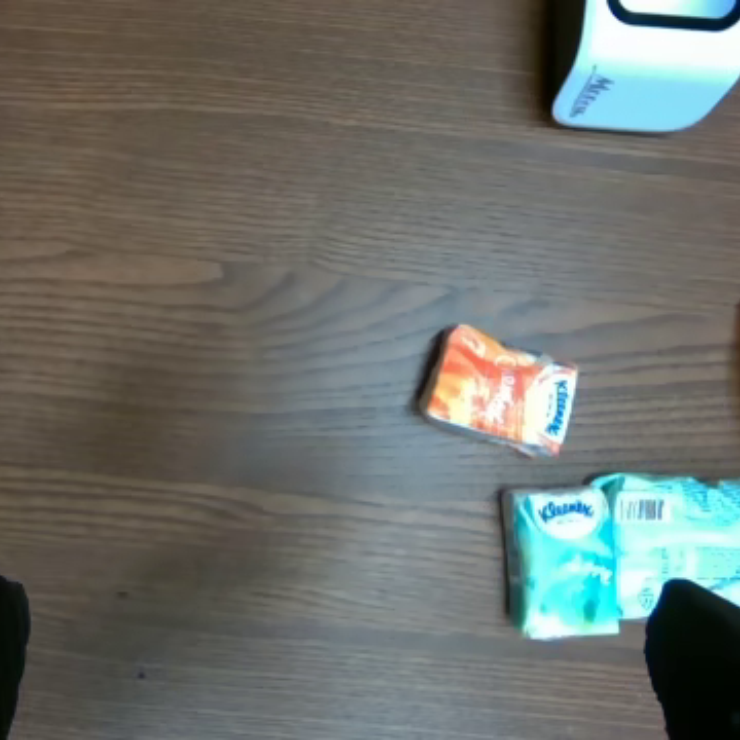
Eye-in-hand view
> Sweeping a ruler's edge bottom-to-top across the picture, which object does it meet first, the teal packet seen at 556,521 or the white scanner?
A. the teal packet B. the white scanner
A
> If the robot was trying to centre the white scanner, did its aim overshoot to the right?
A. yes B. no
B
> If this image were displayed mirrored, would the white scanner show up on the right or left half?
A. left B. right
A
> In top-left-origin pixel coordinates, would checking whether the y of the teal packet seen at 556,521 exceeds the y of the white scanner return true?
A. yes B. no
A
